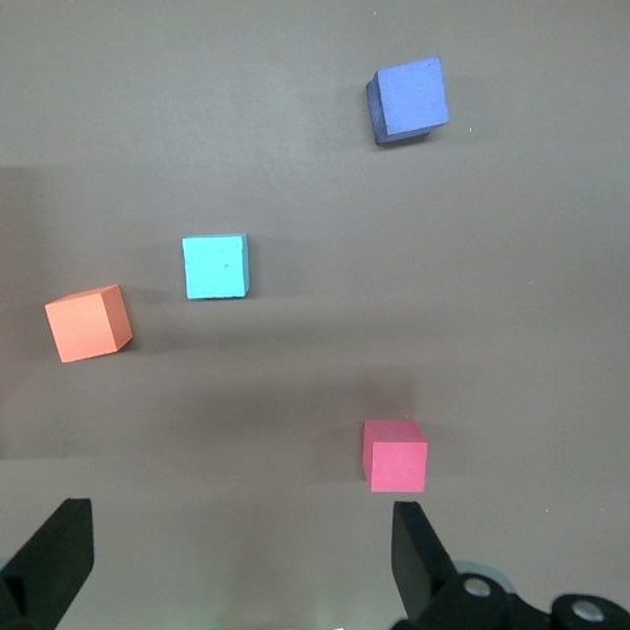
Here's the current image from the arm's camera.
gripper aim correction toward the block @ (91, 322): 17.7 centimetres left, then 3.0 centimetres up
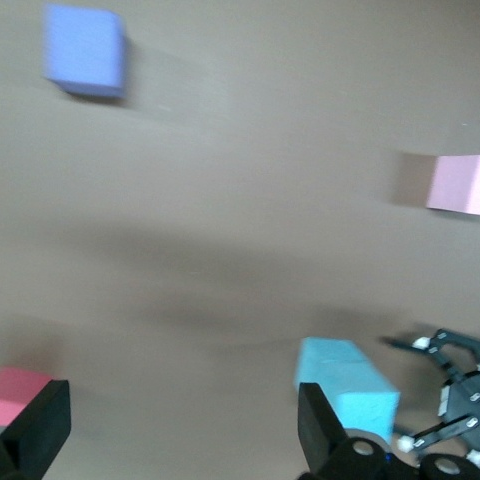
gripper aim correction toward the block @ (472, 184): 27.6 centimetres right, then 10.3 centimetres up
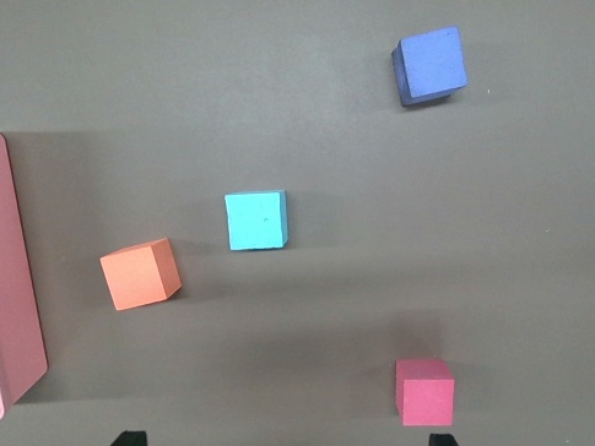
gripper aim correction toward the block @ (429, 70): 12.0 centimetres right, then 23.0 centimetres up
